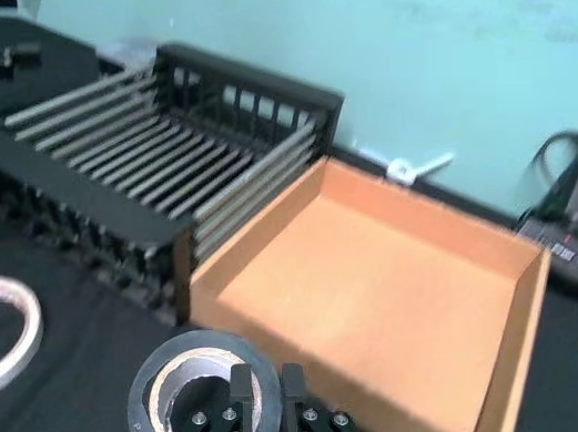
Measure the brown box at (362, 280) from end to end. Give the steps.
True size ≈ 20.4 cm
Opposite edges: (258, 214), (523, 383)
Size in the image = √((523 - 258)² + (383 - 214)²) = 314 px
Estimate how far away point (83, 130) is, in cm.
41.6
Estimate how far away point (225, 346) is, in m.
0.185
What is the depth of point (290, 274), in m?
0.350
